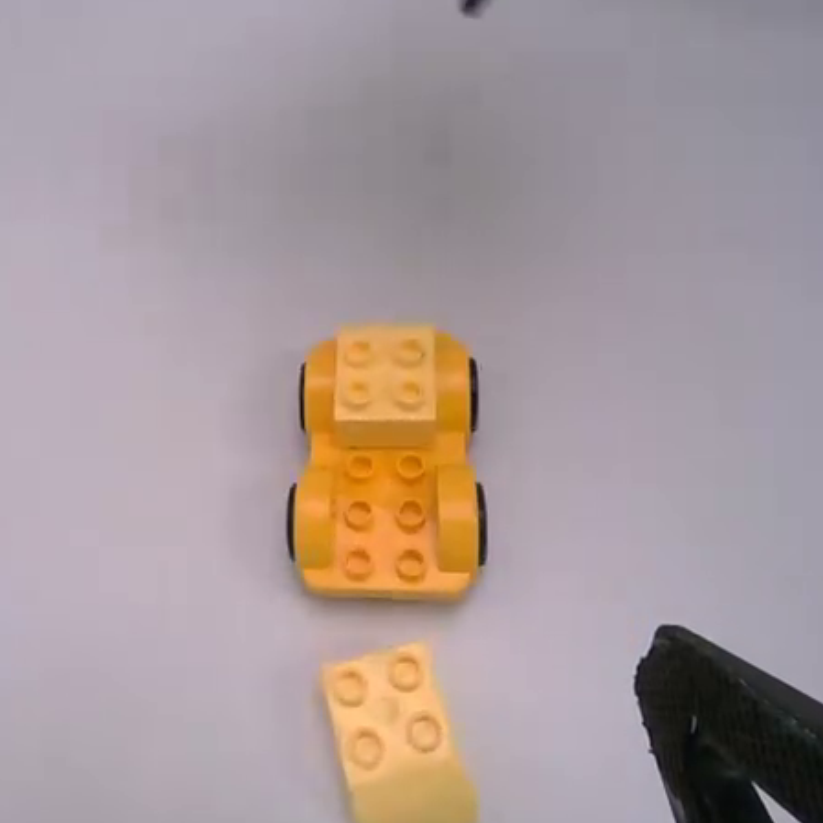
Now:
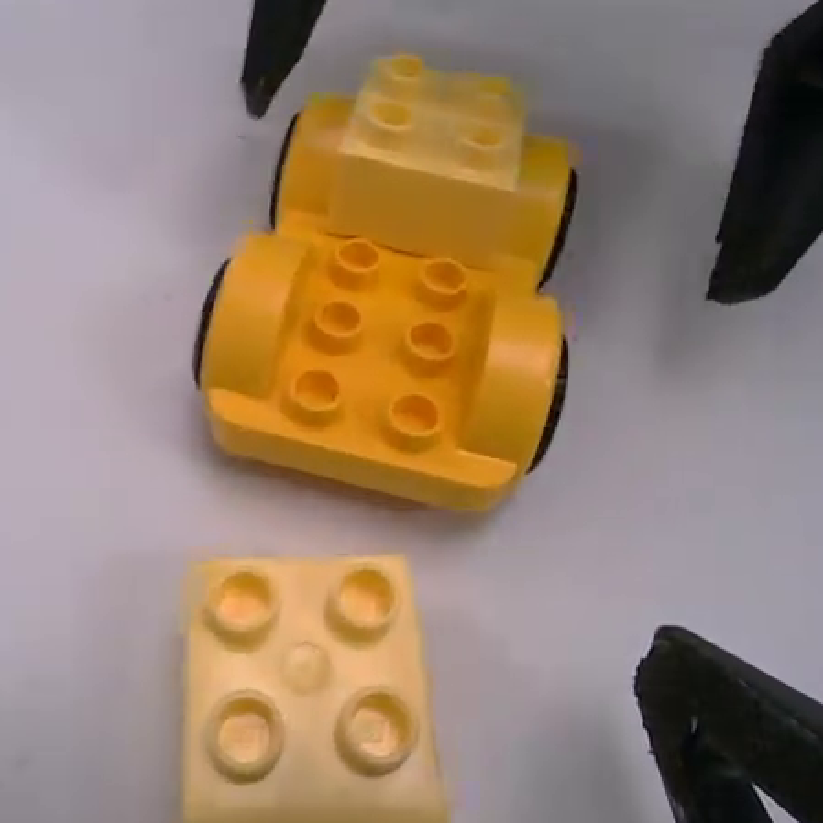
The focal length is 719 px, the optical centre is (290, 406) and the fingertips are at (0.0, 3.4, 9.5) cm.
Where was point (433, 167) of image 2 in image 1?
[388, 415]
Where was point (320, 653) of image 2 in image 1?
[390, 701]
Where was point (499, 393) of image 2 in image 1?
[449, 535]
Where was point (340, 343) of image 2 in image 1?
[362, 526]
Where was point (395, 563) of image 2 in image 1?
[418, 647]
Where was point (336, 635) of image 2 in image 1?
[396, 690]
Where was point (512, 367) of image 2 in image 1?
[453, 516]
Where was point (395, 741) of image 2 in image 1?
[434, 735]
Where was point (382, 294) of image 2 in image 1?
[378, 483]
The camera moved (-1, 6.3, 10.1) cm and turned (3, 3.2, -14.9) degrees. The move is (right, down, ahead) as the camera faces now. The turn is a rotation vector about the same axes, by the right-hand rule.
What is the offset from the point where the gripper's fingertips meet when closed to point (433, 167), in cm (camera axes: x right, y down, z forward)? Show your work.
Same point in image 1: (388, 415)
Lens distortion: small
Corrected for the turn = (388, 415) rotated by (-3, -3.2, 14.9) degrees = (338, 472)
Disparity in y = 472 - 167 = 305 px
Pixels from centre = 472 - 406 = 66 px
Depth = (focal length · move down - pixels from centre · move ahead) / disparity = (719 · 6.3 - 66 · 10.1) / 305 = (4529.7 - 666.6) / 305 = 3863.1 / 305 = 12.7 cm
Right of the camera = (x - centre x) · depth / focal length = (433 - 290) · 12.7 / 719 = 2.5 cm
Down from the camera = (y - centre y) · depth / focal length = (167 - 406) · 12.7 / 719 = -4.2 cm
From the fingertips = (right, down, depth) - fingertips = (2.5, -4.2, 12.7) - (0.0, 3.4, 9.5) = (2.5, -7.6, 3.2) cm
Would the fingertips close on that exact spot? no
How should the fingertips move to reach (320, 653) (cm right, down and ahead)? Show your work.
Same point in image 1: (390, 701)
Lens distortion: small
Corrected for the turn = (390, 701) rotated by (-3, -3.2, 14.9) degrees = (266, 756)
Disparity in y = 756 - 653 = 103 px
Pixels from centre = 756 - 406 = 350 px
Depth = (focal length · move down - pixels from centre · move ahead) / disparity = (719 · 6.3 - 350 · 10.1) / 103 = (4529.7 - 3535) / 103 = 994.7 / 103 = 9.7 cm
Right of the camera = (x - centre x) · depth / focal length = (320 - 290) · 9.7 / 719 = 0.4 cm
Down from the camera = (y - centre y) · depth / focal length = (653 - 406) · 9.7 / 719 = 3.3 cm
From the fingertips = (right, down, depth) - fingertips = (0.4, 3.3, 9.7) - (0.0, 3.4, 9.5) = (0.4, -0.1, 0.2) cm
Would the fingertips close on that exact spot? yes
